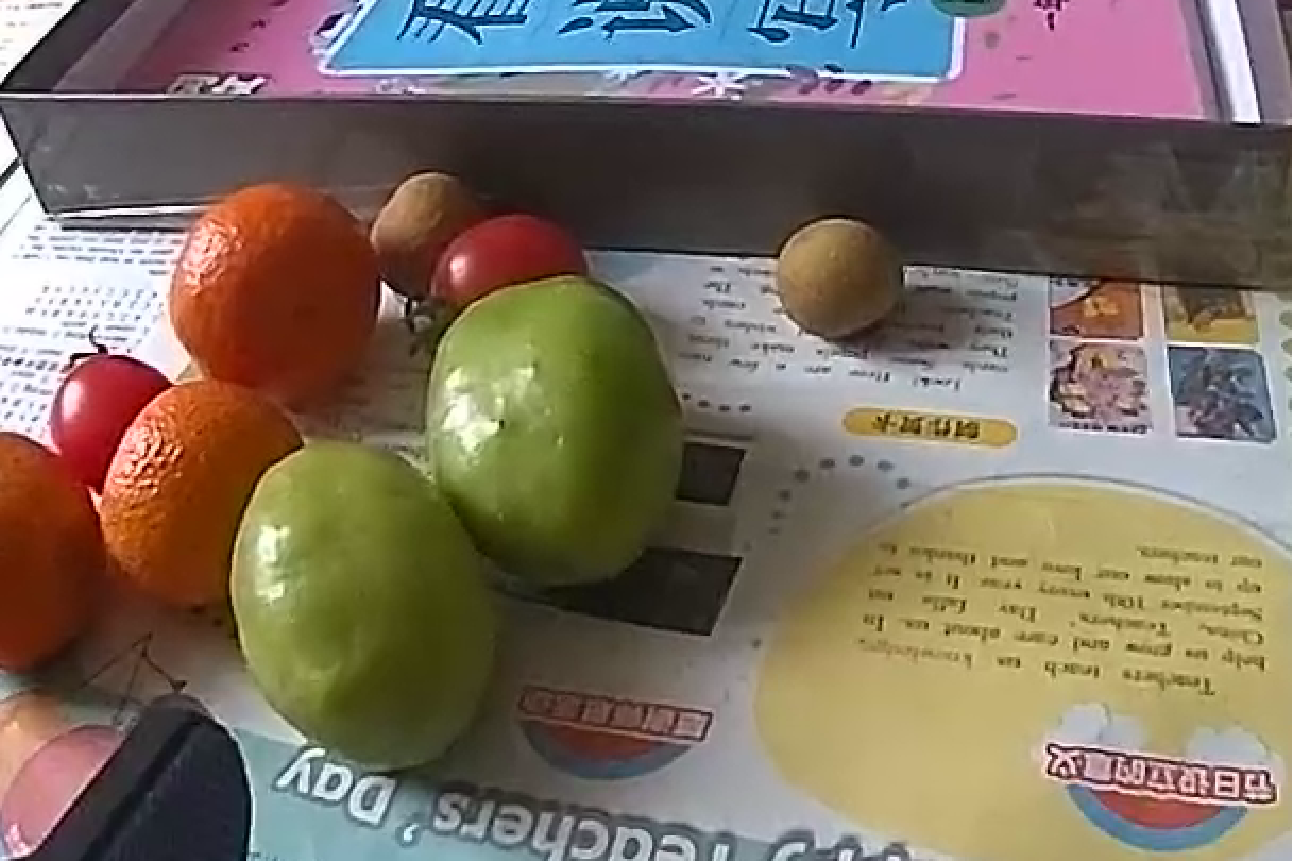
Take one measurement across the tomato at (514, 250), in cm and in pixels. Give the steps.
Actual span: about 2.7 cm
Edge pixels: (434, 275), (568, 235)
Apparent span = sqrt((568 - 434)^2 + (275 - 235)^2) = 140 px
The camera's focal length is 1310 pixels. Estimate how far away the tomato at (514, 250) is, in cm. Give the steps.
Depth = focal length * actual span / apparent span = 1310 * 2.7 / 140 = 25.3 cm
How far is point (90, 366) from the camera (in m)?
0.222
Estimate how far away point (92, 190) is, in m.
0.290
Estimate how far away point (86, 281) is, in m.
0.284
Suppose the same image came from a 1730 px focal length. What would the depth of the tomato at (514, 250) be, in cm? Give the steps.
Depth = focal length * actual span / apparent span = 1730 * 2.7 / 140 = 33.4 cm
